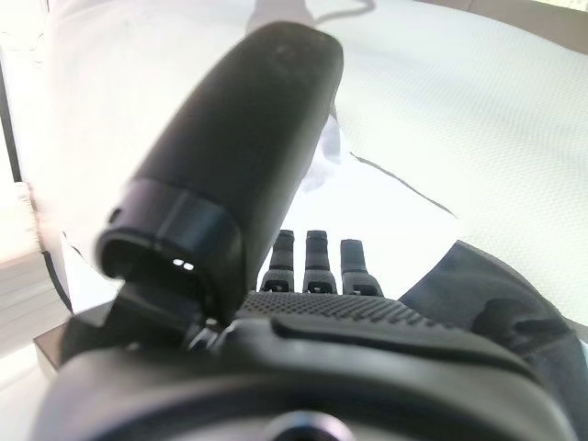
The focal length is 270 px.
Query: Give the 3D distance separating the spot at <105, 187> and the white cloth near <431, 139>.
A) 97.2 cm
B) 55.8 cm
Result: B)
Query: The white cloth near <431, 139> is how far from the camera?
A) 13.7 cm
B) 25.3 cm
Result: B)
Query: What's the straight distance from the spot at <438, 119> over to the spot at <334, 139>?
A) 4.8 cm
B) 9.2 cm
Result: B)
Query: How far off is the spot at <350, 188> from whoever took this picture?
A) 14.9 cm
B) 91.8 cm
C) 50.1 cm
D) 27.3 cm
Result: D)
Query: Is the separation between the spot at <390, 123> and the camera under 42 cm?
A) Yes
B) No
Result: A)
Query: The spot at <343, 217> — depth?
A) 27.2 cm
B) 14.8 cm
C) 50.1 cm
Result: A)
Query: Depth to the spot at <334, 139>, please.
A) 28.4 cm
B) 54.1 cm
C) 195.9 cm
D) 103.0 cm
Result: A)
